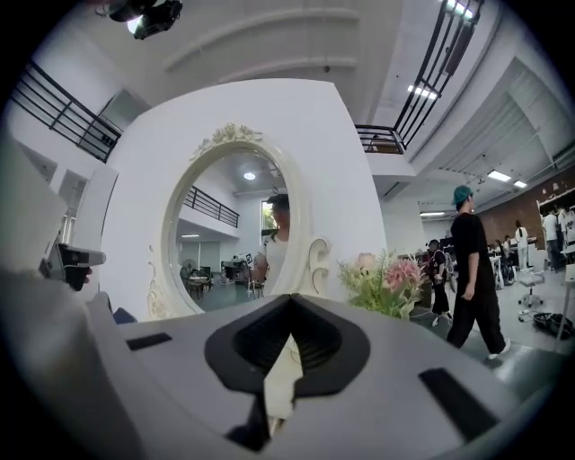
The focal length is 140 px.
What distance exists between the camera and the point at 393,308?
0.18 metres

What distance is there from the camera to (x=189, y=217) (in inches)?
16.98

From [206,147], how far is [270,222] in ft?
1.27

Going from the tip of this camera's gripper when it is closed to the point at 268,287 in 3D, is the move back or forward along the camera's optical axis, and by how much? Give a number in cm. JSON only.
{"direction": "forward", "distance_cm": 21.1}

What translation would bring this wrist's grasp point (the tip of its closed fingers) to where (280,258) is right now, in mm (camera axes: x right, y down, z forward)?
(-17, 21, 222)

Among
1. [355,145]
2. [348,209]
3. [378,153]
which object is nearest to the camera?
[348,209]

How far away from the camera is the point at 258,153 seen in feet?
1.32

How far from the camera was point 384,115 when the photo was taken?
257.5 centimetres

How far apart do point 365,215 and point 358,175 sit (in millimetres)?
123

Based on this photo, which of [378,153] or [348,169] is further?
[378,153]

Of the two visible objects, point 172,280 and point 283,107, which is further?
point 283,107

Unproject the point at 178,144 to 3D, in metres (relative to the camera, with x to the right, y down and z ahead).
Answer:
(-0.555, -0.416, 0.493)

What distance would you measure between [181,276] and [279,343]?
0.49 meters

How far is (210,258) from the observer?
39.2 cm

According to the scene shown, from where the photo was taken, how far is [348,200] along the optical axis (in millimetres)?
348

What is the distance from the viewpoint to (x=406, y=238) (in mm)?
2780

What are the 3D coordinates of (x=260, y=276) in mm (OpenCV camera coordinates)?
(-78, 126, 340)

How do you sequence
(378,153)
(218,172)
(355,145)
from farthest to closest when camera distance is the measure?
(378,153) > (218,172) > (355,145)

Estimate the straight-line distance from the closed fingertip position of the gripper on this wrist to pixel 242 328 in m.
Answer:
0.05

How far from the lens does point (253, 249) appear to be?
1.219ft

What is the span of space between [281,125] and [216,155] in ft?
0.89

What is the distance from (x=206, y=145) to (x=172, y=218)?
0.30 m

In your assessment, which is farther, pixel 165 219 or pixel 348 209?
pixel 165 219

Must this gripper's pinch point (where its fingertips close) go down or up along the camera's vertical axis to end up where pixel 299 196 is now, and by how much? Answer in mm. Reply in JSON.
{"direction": "up", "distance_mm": 131}

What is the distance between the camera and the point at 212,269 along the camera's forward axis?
383 millimetres

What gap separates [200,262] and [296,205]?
1.185 feet

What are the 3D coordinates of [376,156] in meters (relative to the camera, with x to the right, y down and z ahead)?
(1.561, -1.297, 2.055)
